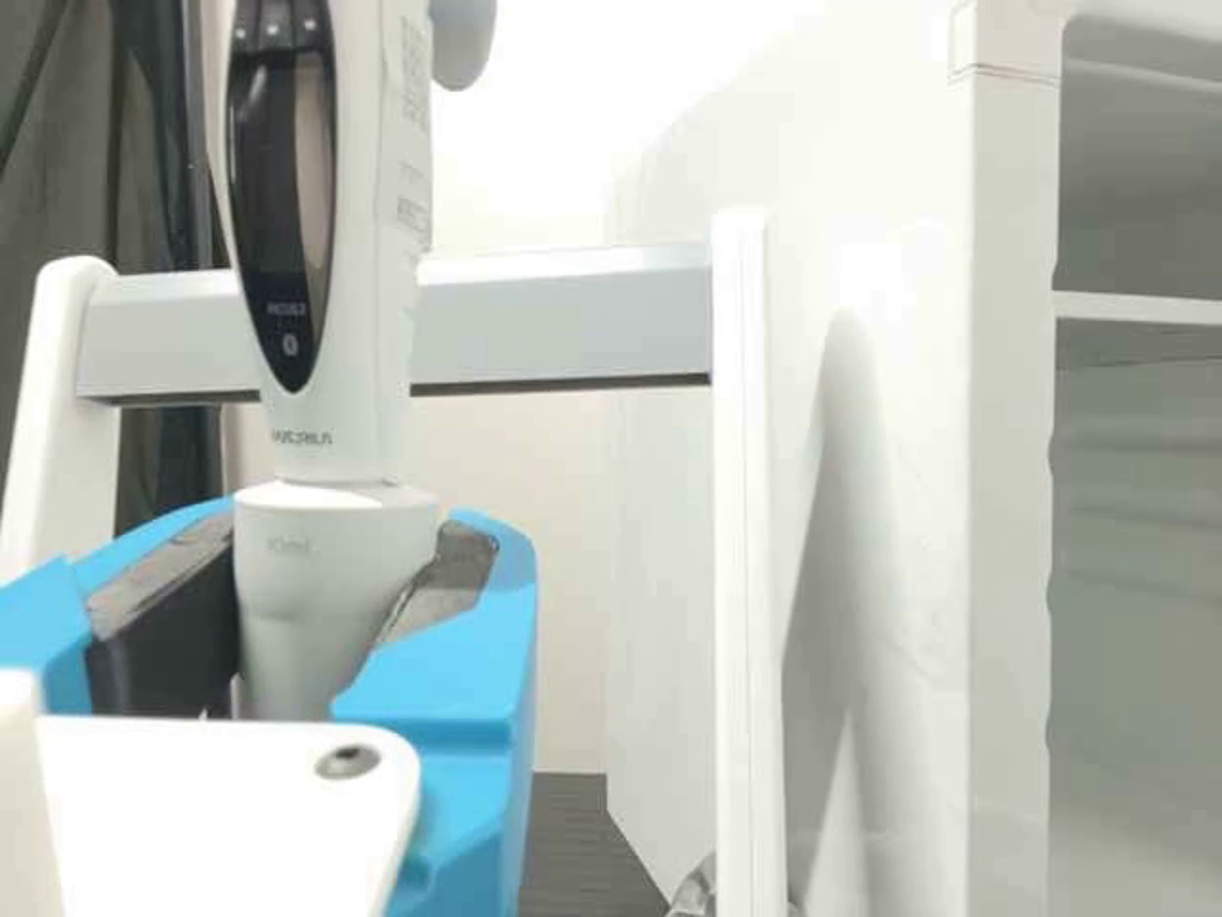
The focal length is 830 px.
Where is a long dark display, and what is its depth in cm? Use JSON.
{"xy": [289, 209], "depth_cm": 10.1}
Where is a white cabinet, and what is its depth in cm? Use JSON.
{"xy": [869, 480], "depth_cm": 29.7}
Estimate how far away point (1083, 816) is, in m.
0.489
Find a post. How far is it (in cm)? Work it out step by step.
Position in the image: (745, 556)
Endpoints: (715, 562), (772, 562)
Size in pixels = 772 − 715 = 57 px
True size ≈ 1.8 cm
Depth = focal length × true size ÷ size in pixels = 830 × 1.8 ÷ 57 = 26.2 cm
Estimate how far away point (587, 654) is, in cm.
114.4
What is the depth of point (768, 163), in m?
0.358
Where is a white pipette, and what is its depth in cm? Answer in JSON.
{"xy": [363, 363], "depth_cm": 10.9}
